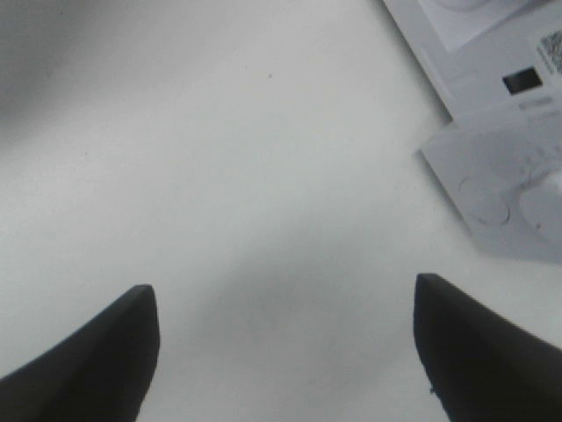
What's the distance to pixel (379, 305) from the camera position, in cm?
Approximately 29.7 centimeters.

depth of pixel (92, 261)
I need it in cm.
Approximately 24.6 centimeters.

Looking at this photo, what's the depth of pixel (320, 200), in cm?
Approximately 28.2 centimeters.

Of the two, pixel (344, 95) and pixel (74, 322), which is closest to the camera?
Pixel (74, 322).

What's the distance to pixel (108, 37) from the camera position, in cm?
Approximately 26.2 centimeters.

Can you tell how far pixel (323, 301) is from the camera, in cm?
Approximately 27.9 centimeters.

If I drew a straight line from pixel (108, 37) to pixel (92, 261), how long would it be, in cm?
Approximately 13.1 centimeters.

